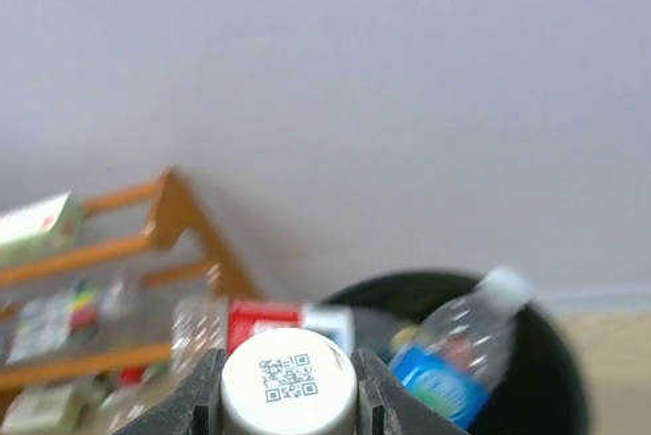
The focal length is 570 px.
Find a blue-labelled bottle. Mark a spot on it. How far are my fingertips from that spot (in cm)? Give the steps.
Where the fingertips would meet: pixel (291, 359), depth ≈ 15.0 cm
Blue-labelled bottle: pixel (452, 364), depth ≈ 35.7 cm
Forward = object depth − fingertip depth = 35.7 − 15.0 = 20.7 cm
Right of the fingertips ≈ 9.9 cm
Down from the fingertips ≈ 2.5 cm
Total distance = √(forward² + right² + down²) = √(20.7² + 9.9² + 2.5²) = 23.1 cm
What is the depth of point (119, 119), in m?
0.600
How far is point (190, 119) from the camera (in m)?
0.581
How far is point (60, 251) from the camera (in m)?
0.624
